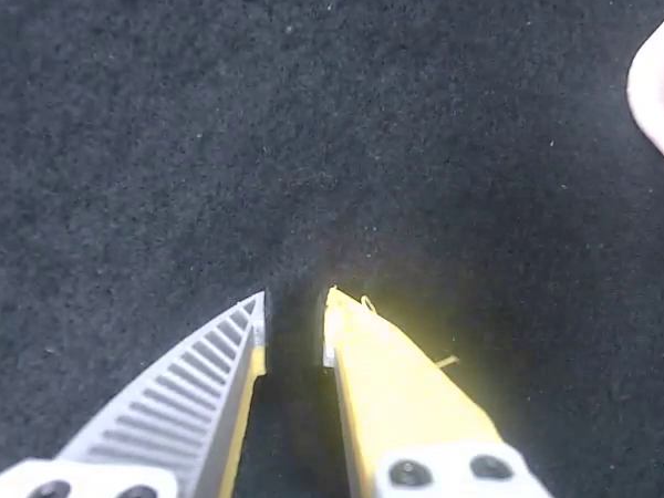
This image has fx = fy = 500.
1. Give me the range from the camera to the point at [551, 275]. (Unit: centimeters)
15.0 cm
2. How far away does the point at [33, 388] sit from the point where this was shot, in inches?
4.9 in
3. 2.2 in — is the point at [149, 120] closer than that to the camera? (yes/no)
No
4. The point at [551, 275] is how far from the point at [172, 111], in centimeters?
11.7 cm
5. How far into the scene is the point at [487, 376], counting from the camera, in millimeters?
146 mm
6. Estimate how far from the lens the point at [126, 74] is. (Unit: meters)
0.129 m
